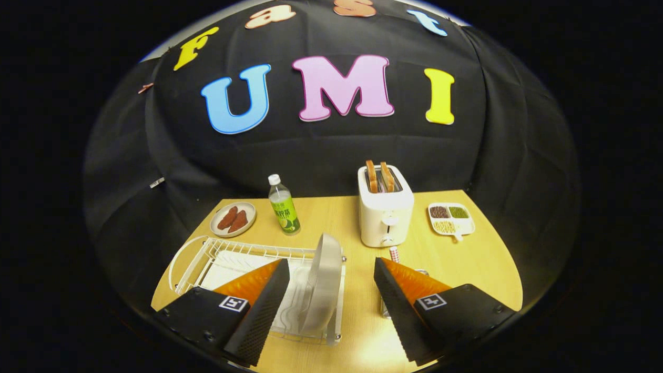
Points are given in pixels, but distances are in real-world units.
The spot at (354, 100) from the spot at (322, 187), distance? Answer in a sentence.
The distance separating the spot at (354, 100) and the spot at (322, 187) is roughly 40.8cm.
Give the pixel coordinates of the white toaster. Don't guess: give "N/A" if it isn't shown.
(385, 213)
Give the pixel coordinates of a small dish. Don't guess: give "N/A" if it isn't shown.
(233, 219)
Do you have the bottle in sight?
Yes.
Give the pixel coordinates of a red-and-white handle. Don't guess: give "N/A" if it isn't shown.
(394, 254)
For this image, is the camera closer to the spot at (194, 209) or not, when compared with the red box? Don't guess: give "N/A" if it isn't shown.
N/A
